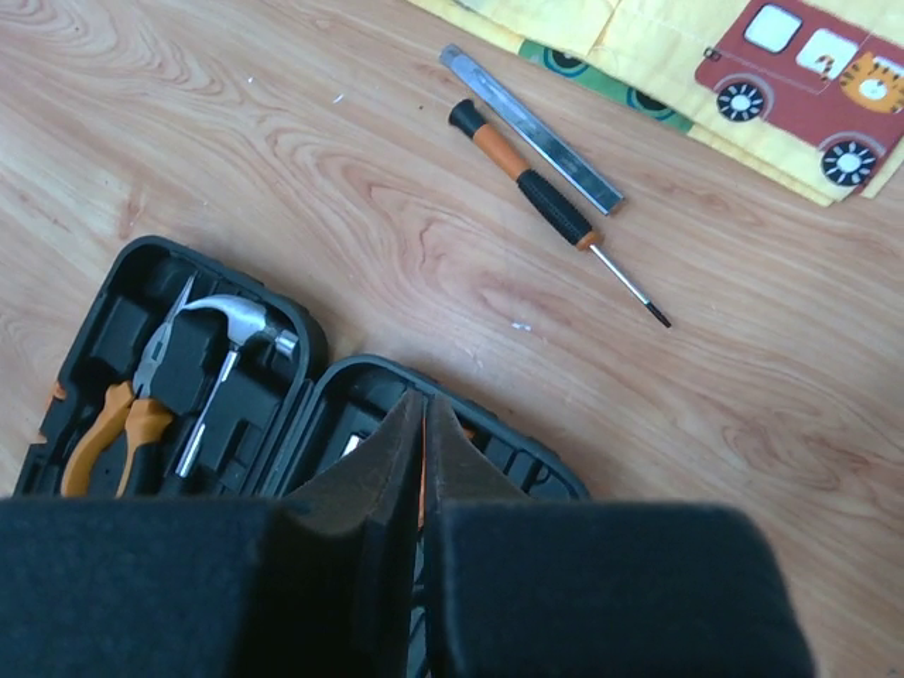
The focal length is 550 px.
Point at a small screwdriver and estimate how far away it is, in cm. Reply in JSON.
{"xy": [551, 204], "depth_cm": 25.3}
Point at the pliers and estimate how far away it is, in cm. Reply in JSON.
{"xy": [130, 410], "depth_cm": 30.5}
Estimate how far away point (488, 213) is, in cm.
27.3
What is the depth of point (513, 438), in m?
0.228
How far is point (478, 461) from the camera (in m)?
0.097
